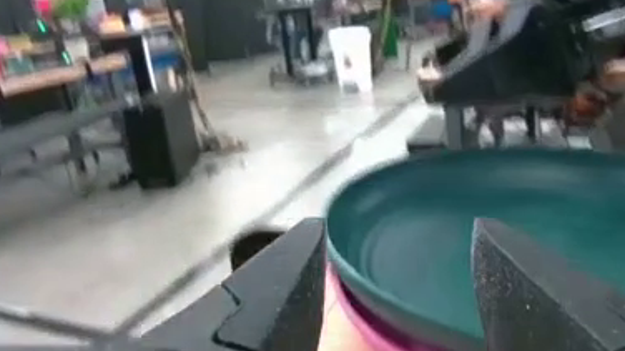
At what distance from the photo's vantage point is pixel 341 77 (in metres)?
5.217

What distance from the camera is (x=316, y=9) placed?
5504mm

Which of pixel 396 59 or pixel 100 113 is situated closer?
pixel 100 113

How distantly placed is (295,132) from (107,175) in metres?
1.362

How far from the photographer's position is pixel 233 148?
13.158ft

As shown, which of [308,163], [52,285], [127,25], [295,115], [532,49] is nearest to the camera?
[532,49]

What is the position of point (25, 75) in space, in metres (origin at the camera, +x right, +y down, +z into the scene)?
(-1.584, -0.559, 3.093)

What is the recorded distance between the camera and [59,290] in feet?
7.790

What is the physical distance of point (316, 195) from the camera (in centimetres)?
294.9

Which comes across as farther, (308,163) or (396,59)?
(396,59)

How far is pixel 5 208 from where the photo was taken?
3452 mm

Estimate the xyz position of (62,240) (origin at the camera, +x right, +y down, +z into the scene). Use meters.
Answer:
(-1.269, 0.327, 2.876)

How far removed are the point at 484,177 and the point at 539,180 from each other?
0.029 m

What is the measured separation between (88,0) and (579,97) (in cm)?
395.9

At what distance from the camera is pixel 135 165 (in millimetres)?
3440

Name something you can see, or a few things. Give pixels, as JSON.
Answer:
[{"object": "teal plate", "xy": [604, 245]}]

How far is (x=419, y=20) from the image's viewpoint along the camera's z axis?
5.485 meters

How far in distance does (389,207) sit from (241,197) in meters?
2.852
